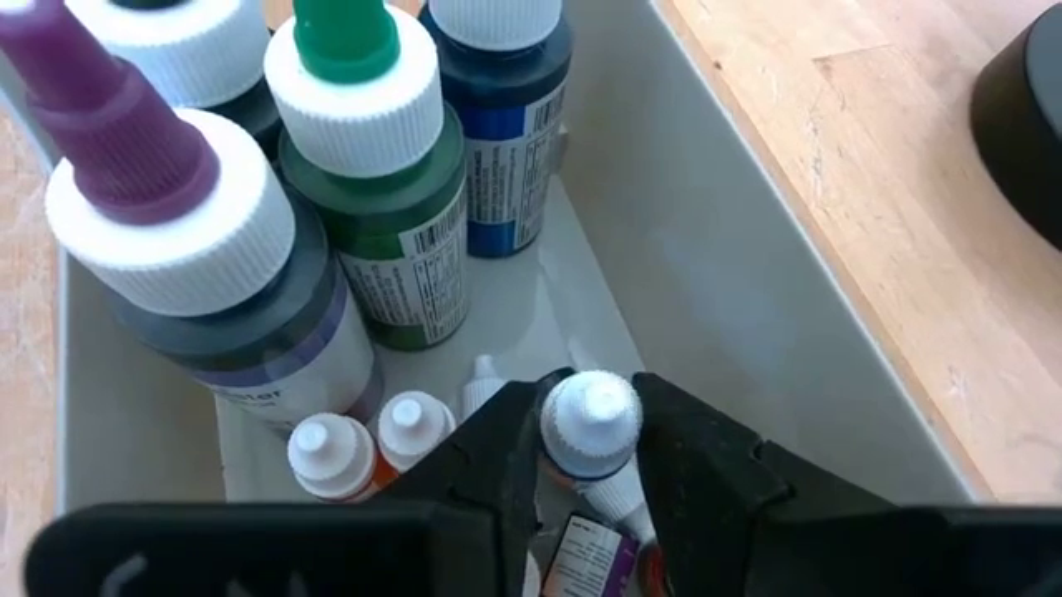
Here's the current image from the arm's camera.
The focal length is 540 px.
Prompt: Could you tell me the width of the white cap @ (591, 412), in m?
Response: 0.016 metres

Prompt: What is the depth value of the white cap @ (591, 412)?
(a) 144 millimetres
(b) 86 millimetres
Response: (b)

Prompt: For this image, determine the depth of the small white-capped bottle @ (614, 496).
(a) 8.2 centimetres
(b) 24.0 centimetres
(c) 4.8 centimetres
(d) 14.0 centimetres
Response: (d)

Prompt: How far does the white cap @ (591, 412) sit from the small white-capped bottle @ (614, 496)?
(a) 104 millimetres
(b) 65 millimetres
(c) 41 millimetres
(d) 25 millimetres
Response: (b)

